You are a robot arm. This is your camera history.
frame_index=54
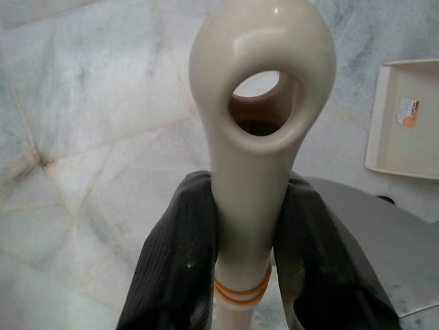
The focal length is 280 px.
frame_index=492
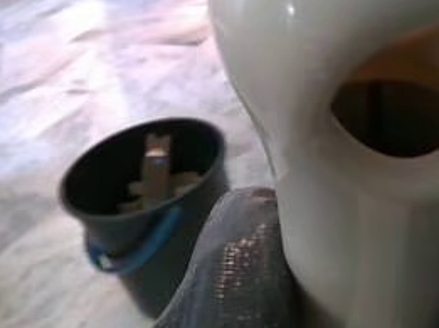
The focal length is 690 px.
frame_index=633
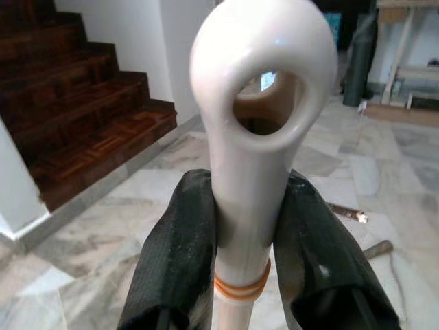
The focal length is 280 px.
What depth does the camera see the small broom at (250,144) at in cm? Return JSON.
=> {"value_cm": 6.1}
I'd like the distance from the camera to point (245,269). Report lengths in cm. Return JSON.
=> {"value_cm": 9.8}
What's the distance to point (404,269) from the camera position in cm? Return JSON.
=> {"value_cm": 95.7}
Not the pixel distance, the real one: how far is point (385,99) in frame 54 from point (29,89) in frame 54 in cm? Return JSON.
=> {"value_cm": 81.5}
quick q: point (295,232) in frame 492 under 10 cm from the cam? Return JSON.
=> {"value": true}
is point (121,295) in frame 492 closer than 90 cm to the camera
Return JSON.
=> {"value": false}
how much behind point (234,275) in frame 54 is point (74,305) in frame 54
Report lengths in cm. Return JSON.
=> {"value_cm": 55.6}
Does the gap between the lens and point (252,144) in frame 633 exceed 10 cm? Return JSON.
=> {"value": false}
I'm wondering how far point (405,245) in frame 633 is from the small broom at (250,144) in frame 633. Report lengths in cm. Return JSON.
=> {"value_cm": 122.2}
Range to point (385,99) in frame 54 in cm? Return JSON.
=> {"value_cm": 64.3}
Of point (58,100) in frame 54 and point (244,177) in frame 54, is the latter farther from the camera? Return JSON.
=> {"value": false}
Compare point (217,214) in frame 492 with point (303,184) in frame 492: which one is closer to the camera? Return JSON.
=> {"value": "point (303,184) in frame 492"}
